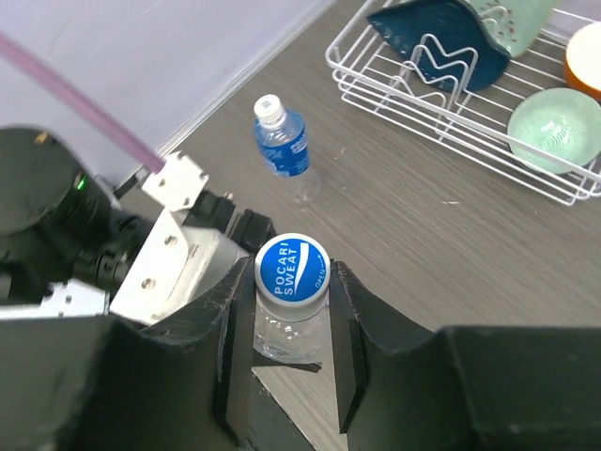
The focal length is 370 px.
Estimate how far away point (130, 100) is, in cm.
63.3
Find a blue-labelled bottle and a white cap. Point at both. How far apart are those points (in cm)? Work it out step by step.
Blue-labelled bottle: pixel (280, 133), depth ≈ 41.9 cm
White cap: pixel (269, 112), depth ≈ 39.8 cm
Difference across the image ≈ 2.1 cm
Depth difference = 41.9 - 39.8 = 2.1 cm
Total distance = √(difference across the image² + depth difference²) = √(2.1² + 2.1²) = 3.0 cm
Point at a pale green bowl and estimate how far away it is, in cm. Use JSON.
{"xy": [558, 121], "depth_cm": 47.6}
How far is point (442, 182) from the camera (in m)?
0.546
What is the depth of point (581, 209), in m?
0.494
